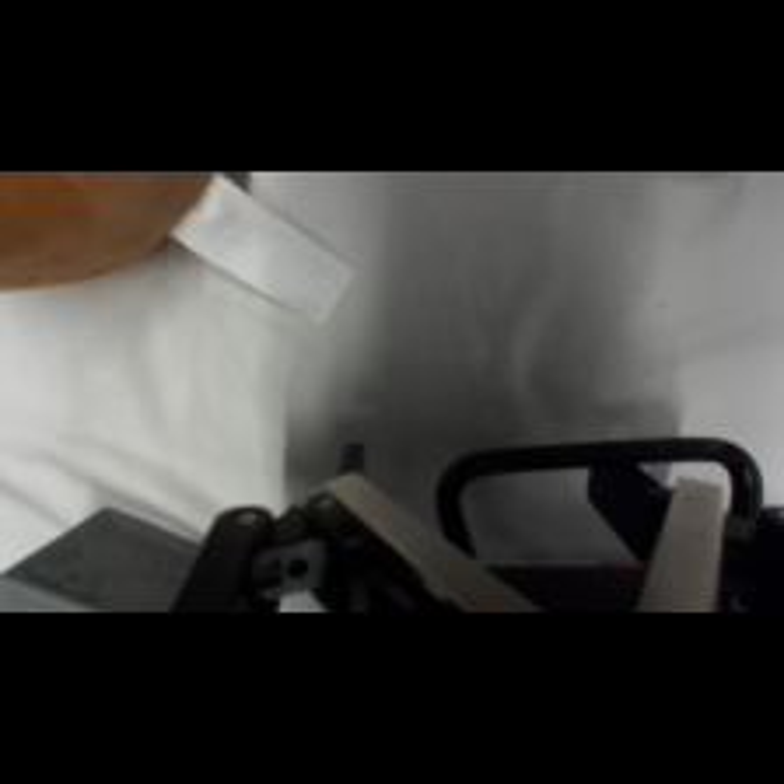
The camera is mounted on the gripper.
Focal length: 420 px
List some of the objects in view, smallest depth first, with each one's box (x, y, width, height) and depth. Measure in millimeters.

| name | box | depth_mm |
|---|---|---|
| orange round object | [0, 172, 214, 118] | 106 |
| white rectangular block | [172, 175, 182, 147] | 145 |
| gray box | [0, 511, 200, 101] | 153 |

